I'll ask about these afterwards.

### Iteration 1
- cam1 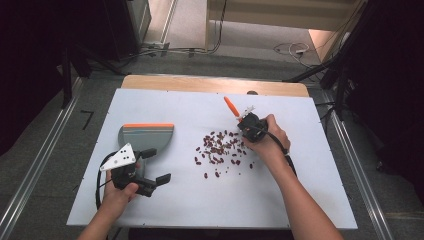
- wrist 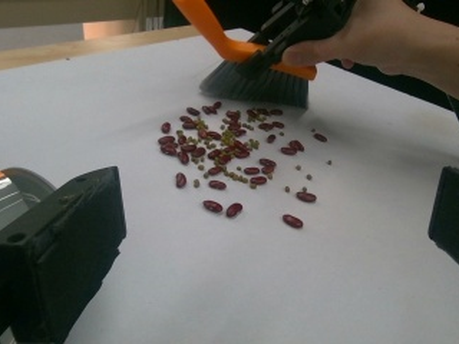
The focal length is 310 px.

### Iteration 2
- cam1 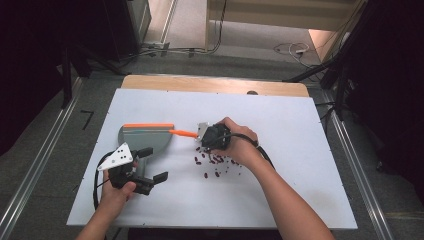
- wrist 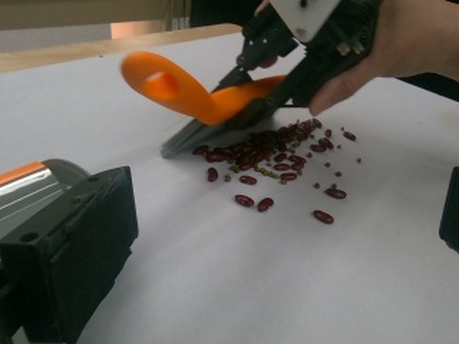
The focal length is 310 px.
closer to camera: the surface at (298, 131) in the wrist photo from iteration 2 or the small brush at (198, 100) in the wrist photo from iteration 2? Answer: The small brush at (198, 100) in the wrist photo from iteration 2
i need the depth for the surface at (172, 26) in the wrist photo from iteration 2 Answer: 176.5 cm
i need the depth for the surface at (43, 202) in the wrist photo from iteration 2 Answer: 21.5 cm
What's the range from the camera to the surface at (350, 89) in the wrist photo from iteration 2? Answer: 22.7 cm
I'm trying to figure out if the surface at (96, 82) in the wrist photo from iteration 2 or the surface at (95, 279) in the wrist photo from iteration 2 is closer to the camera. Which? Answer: The surface at (95, 279) in the wrist photo from iteration 2
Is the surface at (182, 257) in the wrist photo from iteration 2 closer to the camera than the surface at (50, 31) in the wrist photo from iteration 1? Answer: Yep
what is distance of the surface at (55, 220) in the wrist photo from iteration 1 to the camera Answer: 6.5 cm
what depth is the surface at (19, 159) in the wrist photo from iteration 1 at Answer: 25.0 cm
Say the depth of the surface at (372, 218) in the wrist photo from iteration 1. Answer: 26.6 cm
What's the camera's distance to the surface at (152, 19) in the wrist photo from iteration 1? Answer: 171.0 cm
